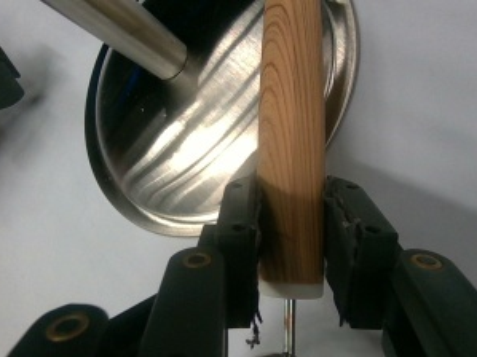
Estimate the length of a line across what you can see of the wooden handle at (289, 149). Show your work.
Actual span ~ 1.8 cm
Edges: (259, 149), (324, 149)
Apparent span = 324 - 259 = 65 px
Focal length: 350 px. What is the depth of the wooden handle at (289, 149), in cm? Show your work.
Depth = focal length * actual span / apparent span = 350 * 1.8 / 65 = 9.7 cm
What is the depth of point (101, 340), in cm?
5.4
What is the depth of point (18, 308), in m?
0.195
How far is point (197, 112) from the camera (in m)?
0.157
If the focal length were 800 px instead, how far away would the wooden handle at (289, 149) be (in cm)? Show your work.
Depth = focal length * actual span / apparent span = 800 * 1.8 / 65 = 22.2 cm
